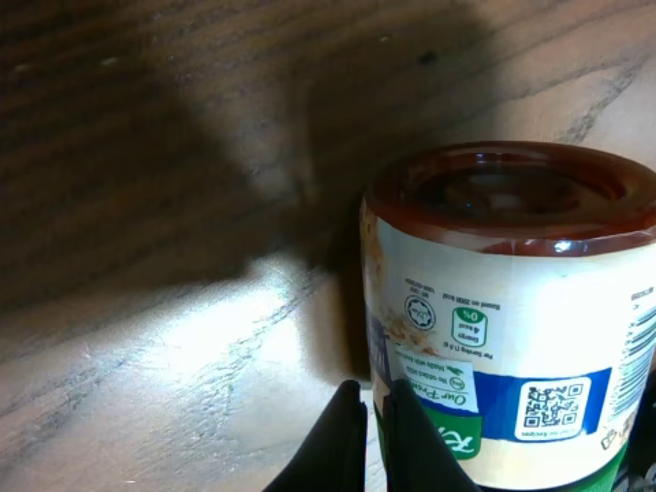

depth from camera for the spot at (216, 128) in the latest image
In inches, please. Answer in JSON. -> {"result_in": 3.8}
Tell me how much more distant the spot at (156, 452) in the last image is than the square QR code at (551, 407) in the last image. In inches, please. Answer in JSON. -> {"result_in": 1.5}
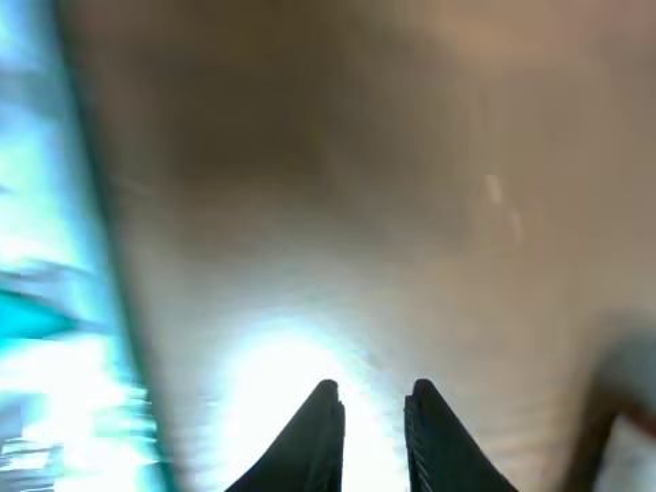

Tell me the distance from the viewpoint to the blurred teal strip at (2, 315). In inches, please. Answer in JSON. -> {"result_in": 5.3}
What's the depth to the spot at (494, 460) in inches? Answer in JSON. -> {"result_in": 7.4}
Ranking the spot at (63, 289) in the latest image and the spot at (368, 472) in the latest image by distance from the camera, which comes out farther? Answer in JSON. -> {"result": "spot at (368, 472) in the latest image"}
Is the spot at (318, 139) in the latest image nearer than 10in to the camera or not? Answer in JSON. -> {"result": true}
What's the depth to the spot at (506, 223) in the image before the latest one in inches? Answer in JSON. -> {"result_in": 3.1}
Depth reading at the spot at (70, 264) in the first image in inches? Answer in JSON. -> {"result_in": 3.8}
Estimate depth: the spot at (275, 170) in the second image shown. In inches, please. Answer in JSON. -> {"result_in": 6.3}
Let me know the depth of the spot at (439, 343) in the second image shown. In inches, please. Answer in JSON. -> {"result_in": 7.0}
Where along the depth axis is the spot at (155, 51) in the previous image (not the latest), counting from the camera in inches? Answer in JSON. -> {"result_in": 3.5}
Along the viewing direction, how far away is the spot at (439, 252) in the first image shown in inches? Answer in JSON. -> {"result_in": 3.2}
